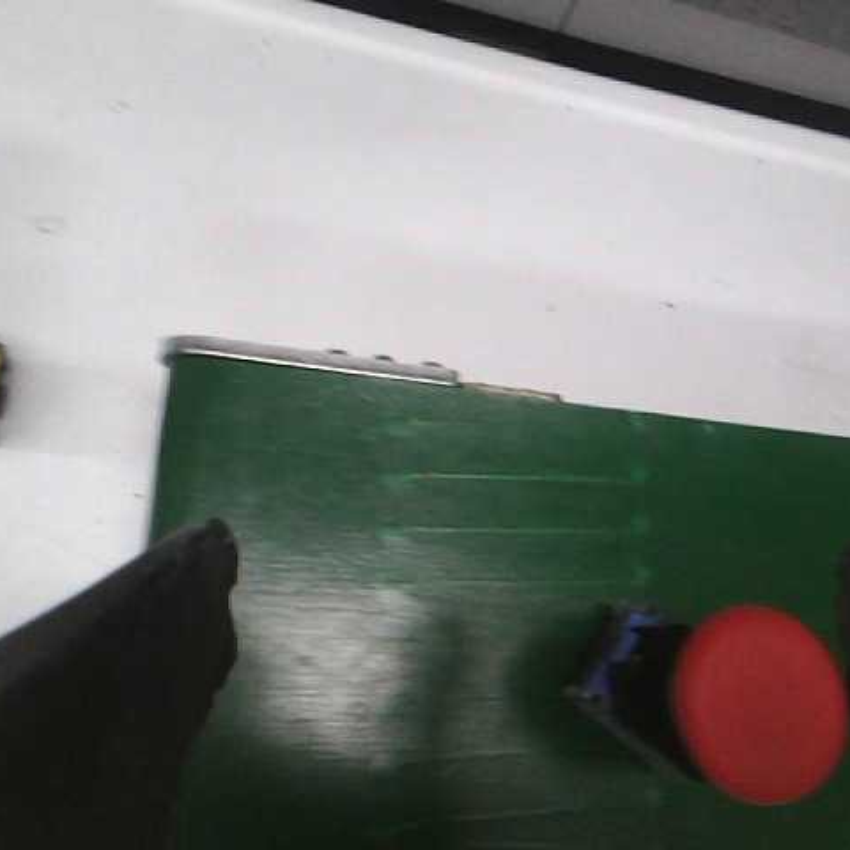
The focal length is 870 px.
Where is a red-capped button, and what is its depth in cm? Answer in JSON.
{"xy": [760, 700], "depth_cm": 17.9}
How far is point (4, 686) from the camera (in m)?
0.06
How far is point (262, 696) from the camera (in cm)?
21.8
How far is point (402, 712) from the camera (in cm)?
22.7
